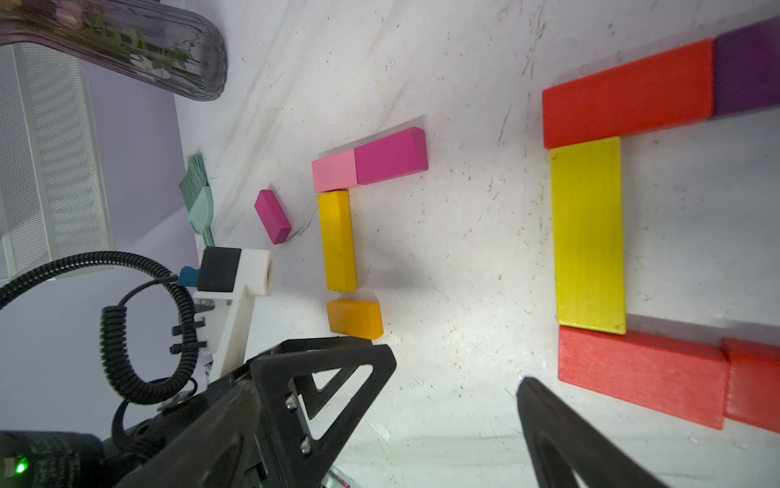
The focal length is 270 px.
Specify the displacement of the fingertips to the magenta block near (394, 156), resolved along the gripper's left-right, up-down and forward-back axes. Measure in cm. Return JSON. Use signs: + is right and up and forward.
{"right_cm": 0.5, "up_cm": 4.7, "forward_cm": 14.8}
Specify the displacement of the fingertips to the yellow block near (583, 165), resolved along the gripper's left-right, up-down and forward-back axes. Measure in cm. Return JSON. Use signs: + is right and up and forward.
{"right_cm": 9.8, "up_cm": 5.8, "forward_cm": 7.6}
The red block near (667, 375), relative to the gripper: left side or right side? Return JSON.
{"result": "right"}
